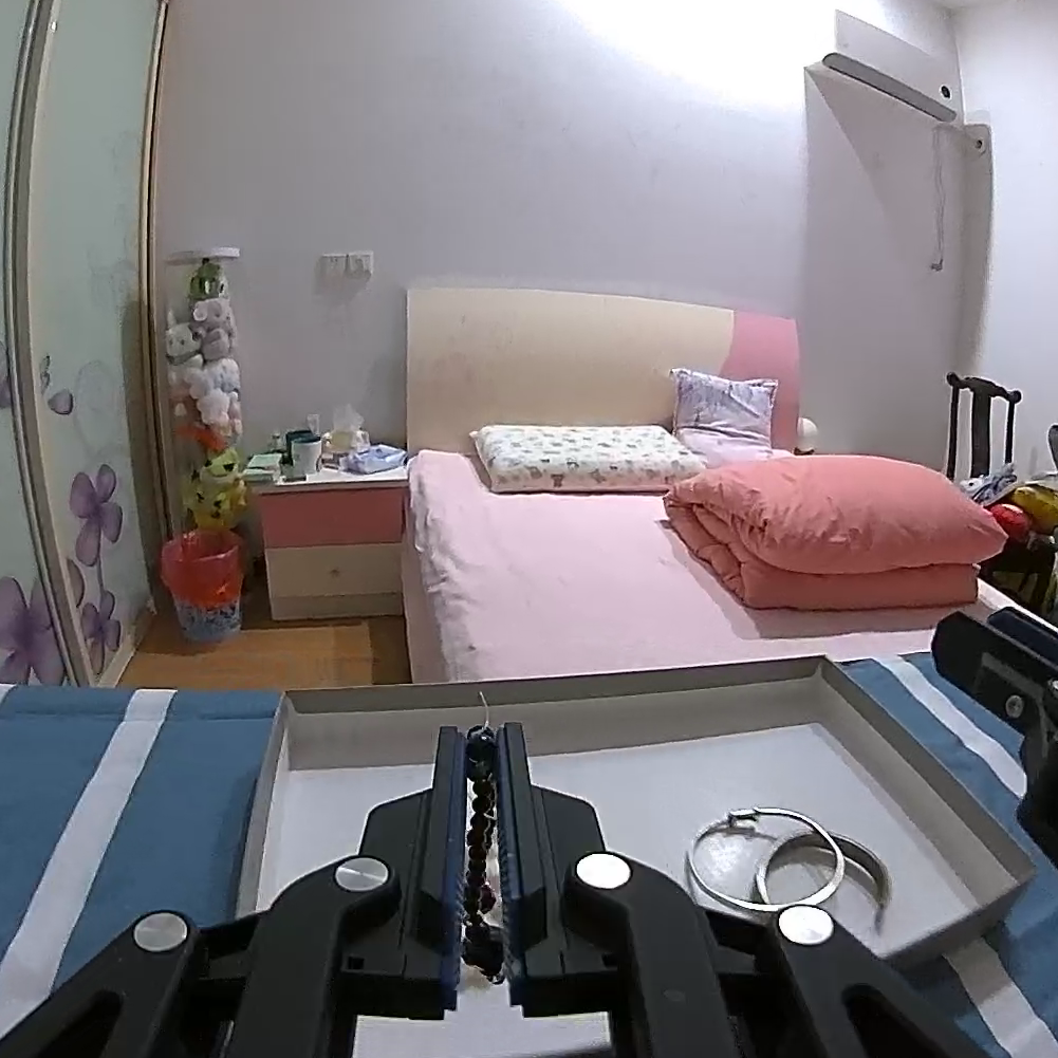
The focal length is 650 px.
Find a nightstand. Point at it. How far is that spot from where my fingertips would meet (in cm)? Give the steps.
Where the fingertips would meet: at (479, 752), depth ≈ 13.1 cm
Nightstand: at (332, 527), depth ≈ 191.0 cm
Ahead = object depth - fingertip depth = 191.0 - 13.1 = 177.9 cm
Right of the fingertips ≈ -44.0 cm
Down from the fingertips ≈ -19.5 cm
Distance = √(ahead² + right² + down²) = √(177.9² + (-44.0)² + (-19.5)²) = 184.3 cm
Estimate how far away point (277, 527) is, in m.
1.89
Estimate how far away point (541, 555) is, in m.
1.41
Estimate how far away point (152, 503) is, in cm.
201.6
